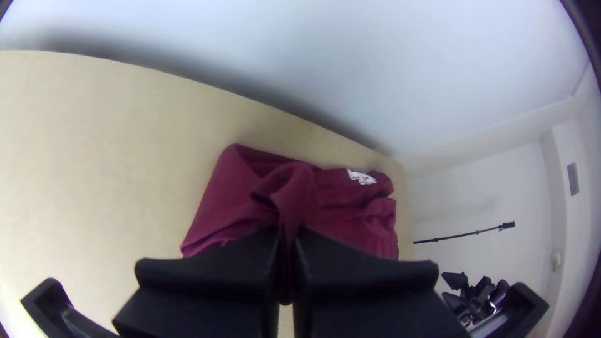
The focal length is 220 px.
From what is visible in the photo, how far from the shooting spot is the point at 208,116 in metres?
0.264

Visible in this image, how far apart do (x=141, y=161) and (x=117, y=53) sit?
0.932ft

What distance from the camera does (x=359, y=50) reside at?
0.364m

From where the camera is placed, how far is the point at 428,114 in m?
0.634

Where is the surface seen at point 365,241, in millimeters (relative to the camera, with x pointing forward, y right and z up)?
(424, 171, -146)

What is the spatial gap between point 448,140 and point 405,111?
54.5 centimetres

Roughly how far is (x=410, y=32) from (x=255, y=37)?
0.973 feet

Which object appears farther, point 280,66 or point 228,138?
point 280,66

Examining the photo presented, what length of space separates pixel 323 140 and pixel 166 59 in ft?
1.178

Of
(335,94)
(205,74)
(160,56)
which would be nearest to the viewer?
(160,56)

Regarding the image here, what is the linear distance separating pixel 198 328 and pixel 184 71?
463mm

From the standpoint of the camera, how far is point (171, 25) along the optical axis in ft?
0.850

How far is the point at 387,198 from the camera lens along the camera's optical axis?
476mm

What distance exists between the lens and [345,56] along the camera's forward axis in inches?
15.17

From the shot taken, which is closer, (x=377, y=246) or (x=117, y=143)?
(x=117, y=143)

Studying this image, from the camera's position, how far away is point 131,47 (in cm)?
27.3

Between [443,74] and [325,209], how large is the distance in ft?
1.532

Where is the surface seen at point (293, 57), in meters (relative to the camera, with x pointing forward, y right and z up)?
(0.385, 0.017, 0.230)

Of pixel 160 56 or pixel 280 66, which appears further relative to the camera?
pixel 280 66

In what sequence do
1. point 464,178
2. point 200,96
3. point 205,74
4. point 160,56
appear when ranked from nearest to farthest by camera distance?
point 200,96 → point 160,56 → point 205,74 → point 464,178

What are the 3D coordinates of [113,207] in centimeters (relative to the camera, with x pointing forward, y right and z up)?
(16.1, -17.0, -3.4)

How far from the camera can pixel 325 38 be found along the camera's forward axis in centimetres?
33.7

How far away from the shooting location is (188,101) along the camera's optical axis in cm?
24.7
